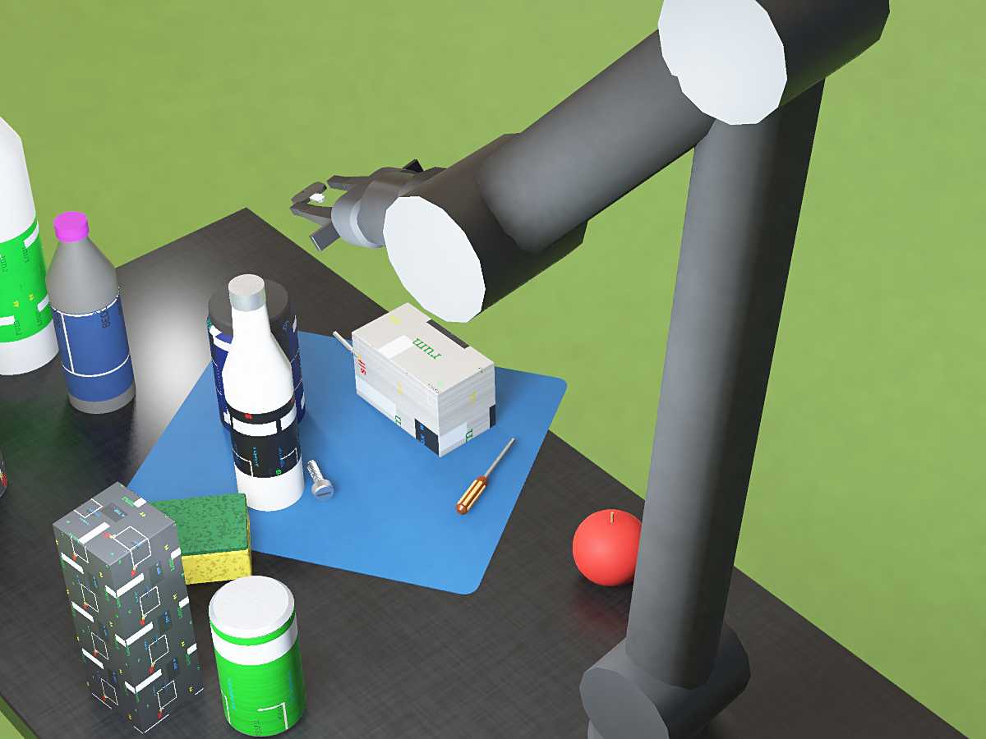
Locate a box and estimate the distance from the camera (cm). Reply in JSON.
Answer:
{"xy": [130, 605], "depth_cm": 153.6}

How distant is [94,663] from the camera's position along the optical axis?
63.59 inches

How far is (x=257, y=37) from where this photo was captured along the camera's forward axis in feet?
12.356

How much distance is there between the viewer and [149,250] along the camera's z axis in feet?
10.644

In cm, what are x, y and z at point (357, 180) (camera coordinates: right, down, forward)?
(-10.0, -14.0, 150.0)

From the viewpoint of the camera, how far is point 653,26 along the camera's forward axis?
3764 mm

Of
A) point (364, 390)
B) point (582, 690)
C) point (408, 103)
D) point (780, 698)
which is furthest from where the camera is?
point (408, 103)

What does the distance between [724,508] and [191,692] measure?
52.1 cm

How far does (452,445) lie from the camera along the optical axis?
6.135ft

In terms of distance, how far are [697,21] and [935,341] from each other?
6.554 ft

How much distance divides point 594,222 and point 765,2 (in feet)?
7.256

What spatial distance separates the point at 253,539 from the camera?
1.789 m

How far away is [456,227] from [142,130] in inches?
94.30

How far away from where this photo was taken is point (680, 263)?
1242 millimetres

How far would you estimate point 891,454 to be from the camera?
2.826m

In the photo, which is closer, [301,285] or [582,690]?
[582,690]

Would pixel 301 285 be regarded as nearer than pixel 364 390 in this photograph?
No

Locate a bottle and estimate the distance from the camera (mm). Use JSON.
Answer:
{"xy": [89, 320], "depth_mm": 1858}

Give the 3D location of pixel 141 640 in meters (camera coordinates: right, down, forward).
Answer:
(-0.272, 0.209, 1.565)
